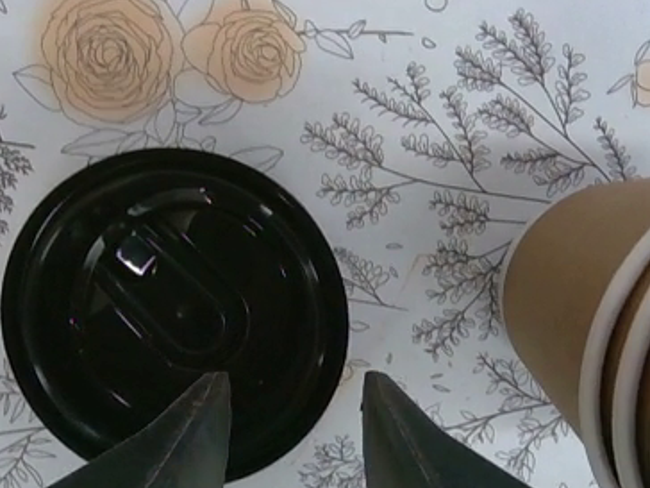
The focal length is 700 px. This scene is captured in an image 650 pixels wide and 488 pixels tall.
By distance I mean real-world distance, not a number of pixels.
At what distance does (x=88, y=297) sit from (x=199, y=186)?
1.86 inches

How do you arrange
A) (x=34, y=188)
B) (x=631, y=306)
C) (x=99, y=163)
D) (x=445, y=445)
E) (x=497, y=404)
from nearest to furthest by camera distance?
(x=445, y=445) → (x=631, y=306) → (x=99, y=163) → (x=34, y=188) → (x=497, y=404)

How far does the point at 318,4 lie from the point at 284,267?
0.08 m

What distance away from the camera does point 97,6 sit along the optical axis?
0.661 feet

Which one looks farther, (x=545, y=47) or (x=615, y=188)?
(x=545, y=47)

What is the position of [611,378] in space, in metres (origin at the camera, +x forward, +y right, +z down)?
(0.127, 0.052, 0.024)

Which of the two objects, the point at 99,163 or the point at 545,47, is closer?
the point at 99,163

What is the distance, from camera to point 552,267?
0.558 ft

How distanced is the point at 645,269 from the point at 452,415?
0.11 m

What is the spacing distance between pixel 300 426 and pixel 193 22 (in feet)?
0.39

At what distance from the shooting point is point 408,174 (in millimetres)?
216

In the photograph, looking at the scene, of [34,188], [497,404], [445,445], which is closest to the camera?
[445,445]

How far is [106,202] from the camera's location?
0.600 feet

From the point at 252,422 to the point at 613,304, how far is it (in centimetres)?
10.5

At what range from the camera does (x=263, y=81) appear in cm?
20.8

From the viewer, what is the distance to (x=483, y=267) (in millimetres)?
222

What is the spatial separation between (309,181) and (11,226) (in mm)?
90

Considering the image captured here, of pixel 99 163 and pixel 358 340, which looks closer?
pixel 99 163

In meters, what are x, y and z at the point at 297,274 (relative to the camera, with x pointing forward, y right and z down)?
(0.195, -0.008, 0.009)

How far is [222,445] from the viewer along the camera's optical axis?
0.14m

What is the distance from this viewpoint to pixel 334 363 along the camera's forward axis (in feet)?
0.63

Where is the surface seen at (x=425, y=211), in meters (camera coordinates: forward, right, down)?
(0.218, 0.031, -0.009)

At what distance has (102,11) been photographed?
0.20m
